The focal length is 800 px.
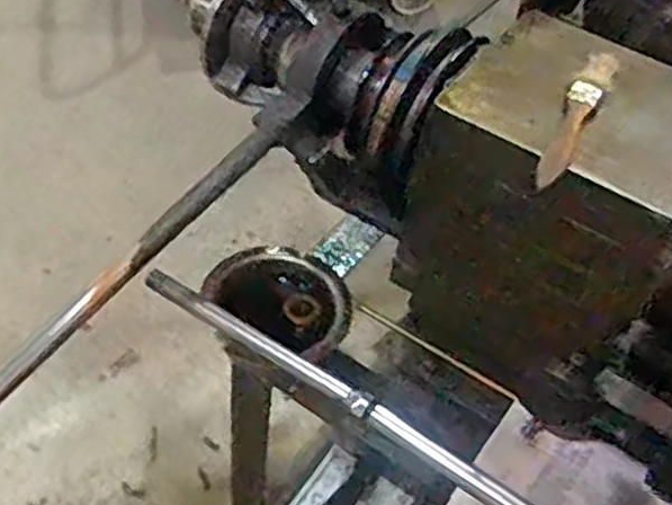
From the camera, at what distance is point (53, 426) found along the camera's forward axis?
1.43 metres

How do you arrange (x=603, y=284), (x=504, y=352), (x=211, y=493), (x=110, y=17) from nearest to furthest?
(x=603, y=284) → (x=504, y=352) → (x=211, y=493) → (x=110, y=17)

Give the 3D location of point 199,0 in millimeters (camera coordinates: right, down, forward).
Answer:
(-123, -225, 719)

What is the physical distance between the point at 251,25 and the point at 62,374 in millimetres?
1059

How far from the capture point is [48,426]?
4.692 feet

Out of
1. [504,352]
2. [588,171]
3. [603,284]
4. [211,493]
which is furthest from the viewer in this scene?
[211,493]

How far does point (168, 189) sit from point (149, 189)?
0.159ft

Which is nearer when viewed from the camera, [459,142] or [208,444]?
[459,142]

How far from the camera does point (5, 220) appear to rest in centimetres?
175.4

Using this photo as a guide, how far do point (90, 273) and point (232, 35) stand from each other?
49.58 inches

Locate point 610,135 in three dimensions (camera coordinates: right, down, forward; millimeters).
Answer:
(179, -76, 531)

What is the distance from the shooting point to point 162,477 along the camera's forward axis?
1404mm

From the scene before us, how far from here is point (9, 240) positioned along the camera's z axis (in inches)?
68.68

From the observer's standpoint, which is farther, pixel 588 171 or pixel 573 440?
pixel 573 440

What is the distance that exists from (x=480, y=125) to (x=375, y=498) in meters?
0.37

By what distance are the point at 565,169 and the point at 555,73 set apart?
3.72 inches

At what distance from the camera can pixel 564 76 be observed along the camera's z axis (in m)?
0.56

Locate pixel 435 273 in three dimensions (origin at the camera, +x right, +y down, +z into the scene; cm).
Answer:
(7.7, 1.6, 62.7)

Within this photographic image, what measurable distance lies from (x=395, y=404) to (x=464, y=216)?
23.6 centimetres

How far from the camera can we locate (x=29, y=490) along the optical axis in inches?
53.37

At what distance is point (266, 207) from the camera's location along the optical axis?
1.84 metres

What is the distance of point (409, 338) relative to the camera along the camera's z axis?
29.41 inches
